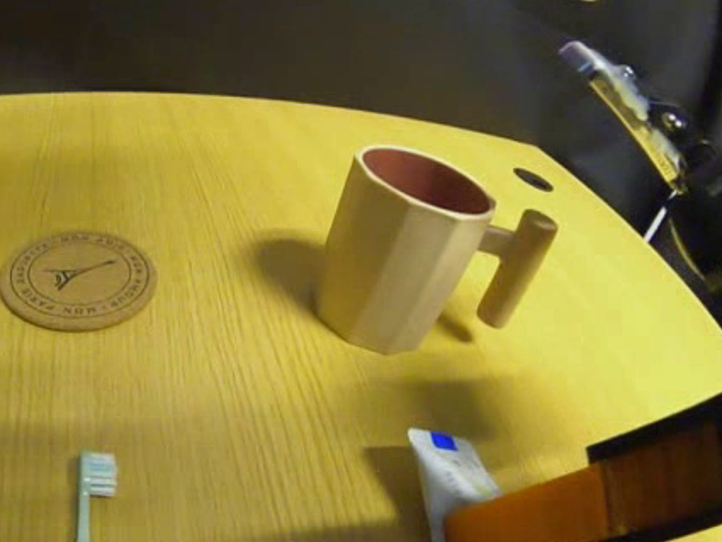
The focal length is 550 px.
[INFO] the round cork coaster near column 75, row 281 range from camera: 28.7 centimeters
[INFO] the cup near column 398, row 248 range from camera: 27.3 centimeters
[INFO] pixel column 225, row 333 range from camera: 29.5 centimeters
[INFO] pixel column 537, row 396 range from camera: 36.2 centimeters
